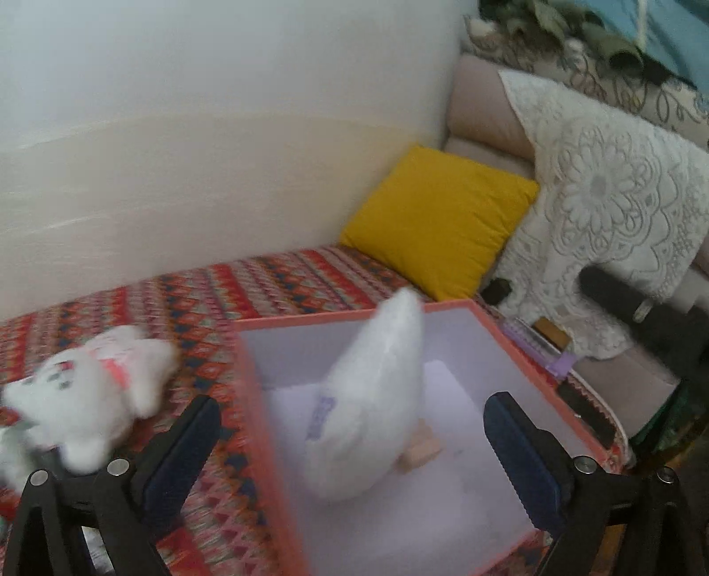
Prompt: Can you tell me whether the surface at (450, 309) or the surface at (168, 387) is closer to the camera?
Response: surface at (168, 387)

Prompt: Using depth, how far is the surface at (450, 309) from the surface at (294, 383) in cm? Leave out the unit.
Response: 28.4

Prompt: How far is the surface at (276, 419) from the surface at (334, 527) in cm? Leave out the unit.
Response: 16.3

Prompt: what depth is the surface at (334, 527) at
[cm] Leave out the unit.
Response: 23.2

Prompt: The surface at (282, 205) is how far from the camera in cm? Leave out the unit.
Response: 64.5

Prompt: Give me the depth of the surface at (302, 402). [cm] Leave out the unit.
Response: 36.8

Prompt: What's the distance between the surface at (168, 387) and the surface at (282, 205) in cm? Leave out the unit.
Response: 49.3

